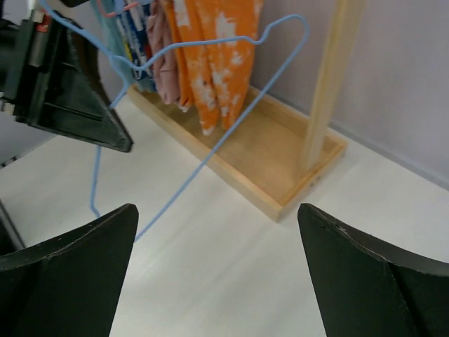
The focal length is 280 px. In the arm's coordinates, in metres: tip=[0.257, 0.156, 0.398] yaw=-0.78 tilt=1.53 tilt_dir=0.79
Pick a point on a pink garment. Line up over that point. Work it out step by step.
Pink garment: at (158, 31)
Where the gripper would land: (236, 324)
Gap right in the image: about -0.118 m
Gap up in the image: about 0.409 m
Image right, in the arm's axes = (cos(yaw), sin(yaw)) = (cos(-0.78), sin(-0.78)) = (0.711, -0.703)
Image up, in the arm's axes = (-sin(yaw), cos(yaw)) = (0.703, 0.711)
Move = gap right * image right + gap up * image up = -0.118 * (0.711, -0.703) + 0.409 * (0.703, 0.711) = (0.204, 0.374) m
Goal = tip + move = (0.257, 0.156) + (0.204, 0.374) = (0.461, 0.530) m
Distance to move = sqrt(0.204^2 + 0.374^2) = 0.426 m
Lined up before moving (within 0.02 m)? 0.426 >= 0.02, so no
